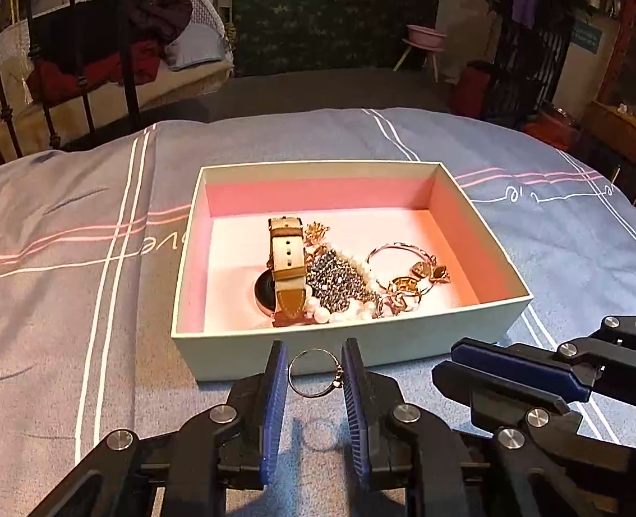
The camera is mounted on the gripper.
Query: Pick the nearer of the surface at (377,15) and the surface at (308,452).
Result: surface at (308,452)
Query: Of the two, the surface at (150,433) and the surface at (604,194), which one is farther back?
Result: surface at (604,194)
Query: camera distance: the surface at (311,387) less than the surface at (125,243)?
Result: Yes
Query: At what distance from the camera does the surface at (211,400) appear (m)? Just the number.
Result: 0.172
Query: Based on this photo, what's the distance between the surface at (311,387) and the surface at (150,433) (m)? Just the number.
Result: 0.095
